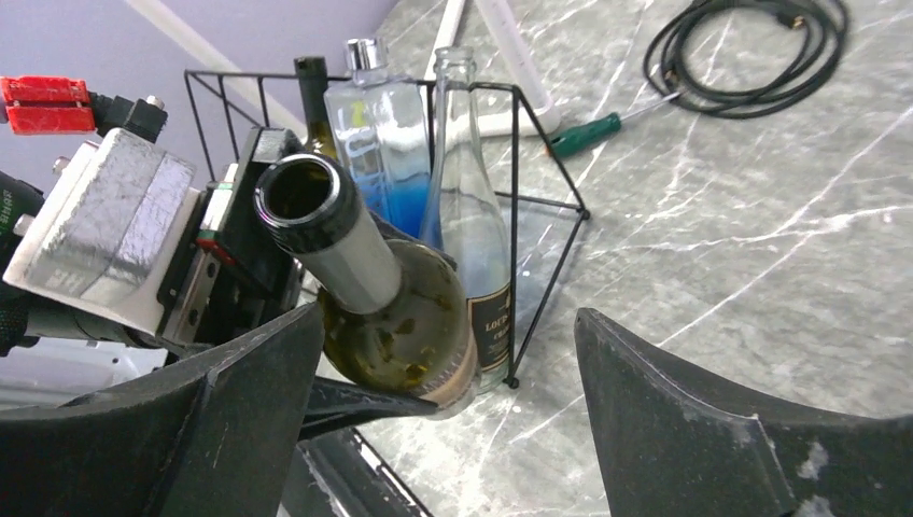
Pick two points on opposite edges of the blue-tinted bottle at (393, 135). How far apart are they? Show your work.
True size ≈ 7.7 cm
Endpoints: (336, 148), (426, 128)
Size in pixels = √((426 - 336)² + (148 - 128)²) = 92 px
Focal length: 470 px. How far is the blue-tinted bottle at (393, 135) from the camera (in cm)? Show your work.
Distance from the camera = focal length × true size / size in pixels = 470 × 7.7 / 92 = 39.3 cm
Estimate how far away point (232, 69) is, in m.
0.595
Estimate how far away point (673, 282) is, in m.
0.439
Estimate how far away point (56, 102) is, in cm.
13.1
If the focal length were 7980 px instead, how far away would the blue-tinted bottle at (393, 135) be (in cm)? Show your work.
Distance from the camera = focal length × true size / size in pixels = 7980 × 7.7 / 92 = 667.9 cm
